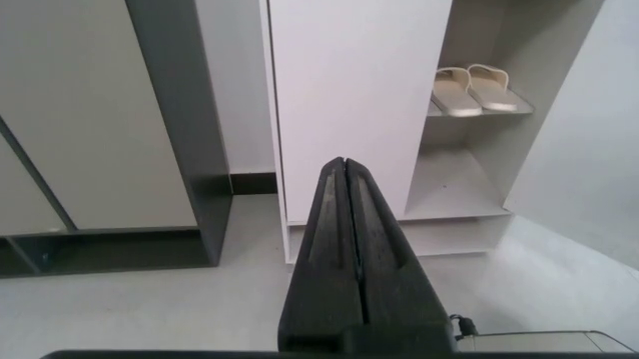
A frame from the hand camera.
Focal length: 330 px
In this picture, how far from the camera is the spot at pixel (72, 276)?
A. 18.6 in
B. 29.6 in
B
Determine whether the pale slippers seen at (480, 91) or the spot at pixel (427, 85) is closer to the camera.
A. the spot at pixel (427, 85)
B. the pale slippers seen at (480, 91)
A
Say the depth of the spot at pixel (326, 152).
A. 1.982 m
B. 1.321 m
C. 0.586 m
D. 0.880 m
C
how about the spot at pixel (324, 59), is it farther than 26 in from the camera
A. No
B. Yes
A
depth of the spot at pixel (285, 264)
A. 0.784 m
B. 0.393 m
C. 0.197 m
A
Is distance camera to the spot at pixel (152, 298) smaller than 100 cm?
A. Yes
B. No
A
